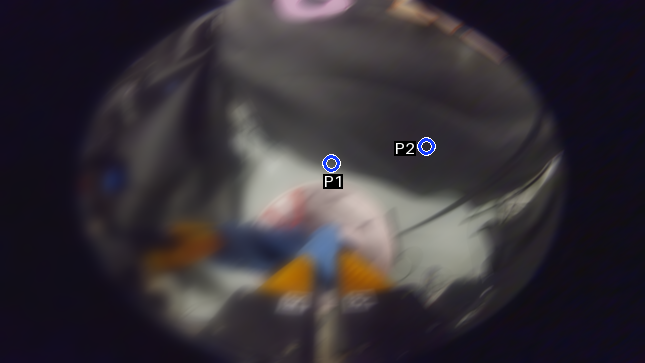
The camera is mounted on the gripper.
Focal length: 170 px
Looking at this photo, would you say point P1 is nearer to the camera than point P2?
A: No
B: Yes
A
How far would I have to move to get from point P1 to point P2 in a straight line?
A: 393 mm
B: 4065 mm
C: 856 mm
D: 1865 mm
A
